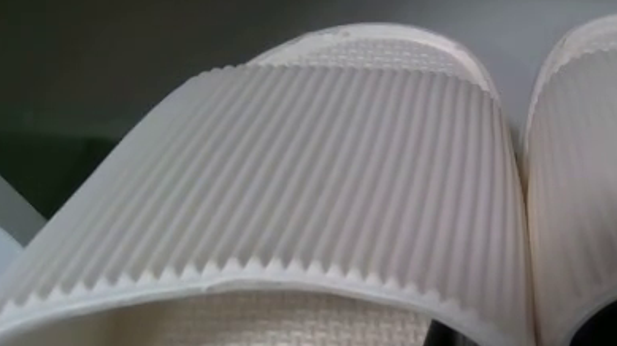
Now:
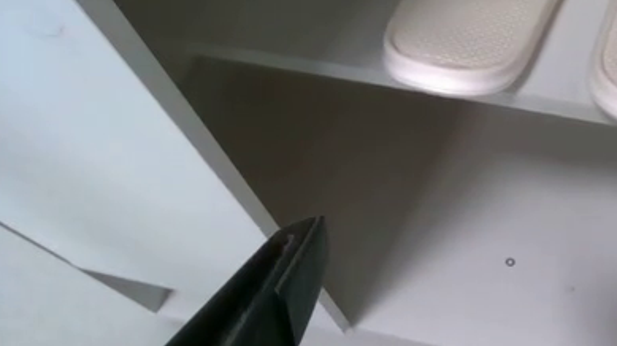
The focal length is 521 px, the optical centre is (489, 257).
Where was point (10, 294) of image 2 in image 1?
out of view
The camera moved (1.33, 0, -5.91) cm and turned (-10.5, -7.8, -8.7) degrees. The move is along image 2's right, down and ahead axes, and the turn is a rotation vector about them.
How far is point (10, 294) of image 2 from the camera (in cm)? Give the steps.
Match in image 1: out of view, so can't triangulate
Depth ≈ 59.9 cm
